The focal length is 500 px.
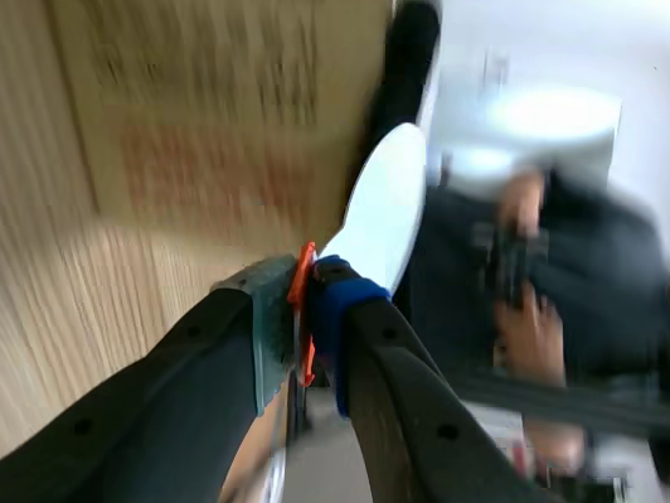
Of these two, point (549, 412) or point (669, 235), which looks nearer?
point (549, 412)

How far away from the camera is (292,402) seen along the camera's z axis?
82.7 centimetres

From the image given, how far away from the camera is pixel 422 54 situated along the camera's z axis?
14.6 cm

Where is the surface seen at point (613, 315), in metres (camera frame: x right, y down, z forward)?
(0.537, 0.123, 0.921)

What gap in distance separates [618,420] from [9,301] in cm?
84.6

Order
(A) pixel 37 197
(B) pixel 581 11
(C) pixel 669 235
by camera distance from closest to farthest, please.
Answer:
(A) pixel 37 197
(B) pixel 581 11
(C) pixel 669 235

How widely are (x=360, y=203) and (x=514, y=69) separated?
9.042ft

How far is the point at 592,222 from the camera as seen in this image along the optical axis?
3.064 feet

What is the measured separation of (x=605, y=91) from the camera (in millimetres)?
2470

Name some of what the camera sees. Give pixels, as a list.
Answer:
- white disc paddle (389, 209)

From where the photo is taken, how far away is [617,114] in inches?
98.05

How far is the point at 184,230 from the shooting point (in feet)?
0.643

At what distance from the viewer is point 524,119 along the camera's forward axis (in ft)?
8.676

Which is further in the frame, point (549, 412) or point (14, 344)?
point (549, 412)

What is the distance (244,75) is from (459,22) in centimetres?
268.0

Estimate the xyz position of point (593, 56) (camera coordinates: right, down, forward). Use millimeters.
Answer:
(1315, -994, 2458)

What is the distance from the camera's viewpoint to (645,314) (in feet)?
3.012

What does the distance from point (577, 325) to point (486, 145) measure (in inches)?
78.92
